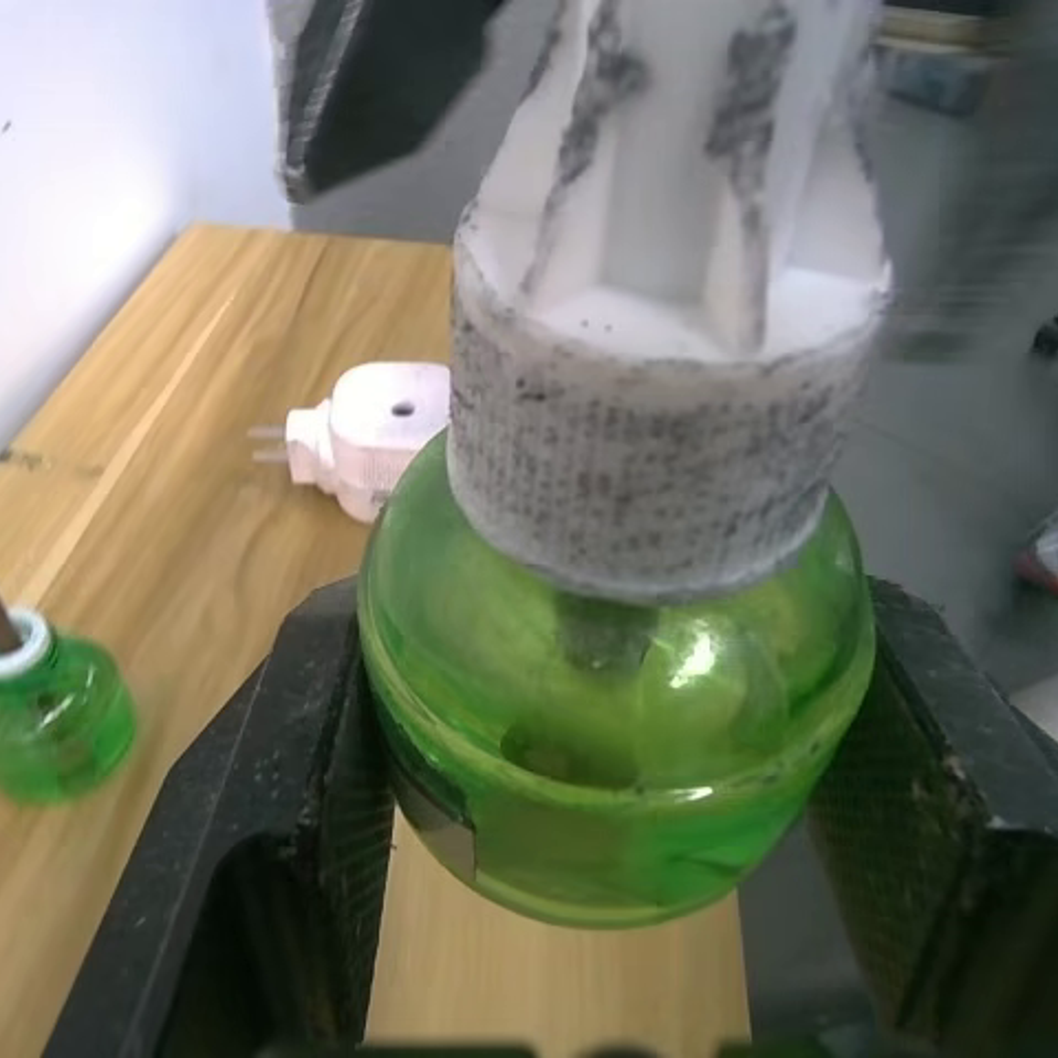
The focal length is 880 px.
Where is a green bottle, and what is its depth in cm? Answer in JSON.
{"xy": [607, 759], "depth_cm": 5.9}
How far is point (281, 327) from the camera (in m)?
0.45
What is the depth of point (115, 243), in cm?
46.0
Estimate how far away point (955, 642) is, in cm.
7.1
